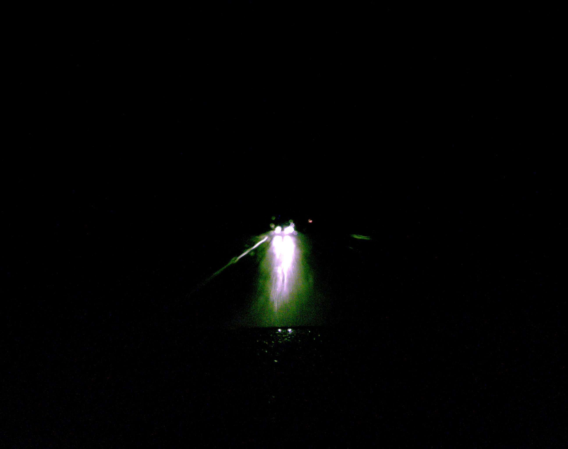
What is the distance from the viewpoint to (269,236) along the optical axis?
93.7 ft

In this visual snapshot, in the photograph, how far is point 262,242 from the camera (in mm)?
18979

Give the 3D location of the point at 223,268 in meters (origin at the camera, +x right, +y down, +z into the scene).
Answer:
(-2.33, 1.56, 7.50)

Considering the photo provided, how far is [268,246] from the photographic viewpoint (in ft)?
50.5

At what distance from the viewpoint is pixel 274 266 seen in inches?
315

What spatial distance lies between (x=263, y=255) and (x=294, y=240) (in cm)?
984

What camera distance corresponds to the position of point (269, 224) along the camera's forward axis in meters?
78.3

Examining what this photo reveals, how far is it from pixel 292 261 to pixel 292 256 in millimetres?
1444

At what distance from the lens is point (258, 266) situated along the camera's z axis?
815 cm

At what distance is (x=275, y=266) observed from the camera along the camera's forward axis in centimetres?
815

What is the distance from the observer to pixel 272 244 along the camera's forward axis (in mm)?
16646

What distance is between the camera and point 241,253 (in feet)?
34.1

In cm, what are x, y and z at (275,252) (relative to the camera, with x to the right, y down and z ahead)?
(-58, 157, 1220)

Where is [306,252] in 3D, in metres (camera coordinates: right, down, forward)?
(1.26, 1.48, 11.69)
